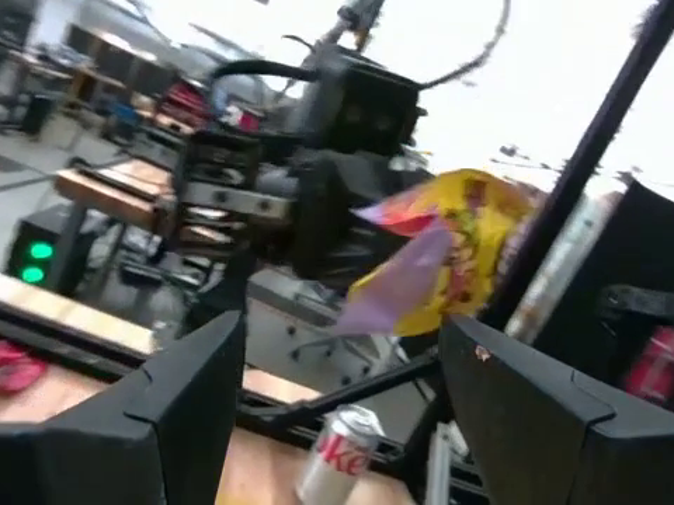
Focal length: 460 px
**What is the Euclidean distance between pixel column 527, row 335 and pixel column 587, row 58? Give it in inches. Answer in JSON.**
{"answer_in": 101.6}

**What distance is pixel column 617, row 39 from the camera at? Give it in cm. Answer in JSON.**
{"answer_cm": 343.1}

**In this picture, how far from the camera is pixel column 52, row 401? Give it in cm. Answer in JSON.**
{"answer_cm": 50.7}

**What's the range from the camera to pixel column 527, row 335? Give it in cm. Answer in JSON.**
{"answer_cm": 233.0}

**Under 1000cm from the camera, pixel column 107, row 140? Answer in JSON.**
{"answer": true}

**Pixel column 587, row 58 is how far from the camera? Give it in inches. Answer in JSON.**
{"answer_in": 145.3}

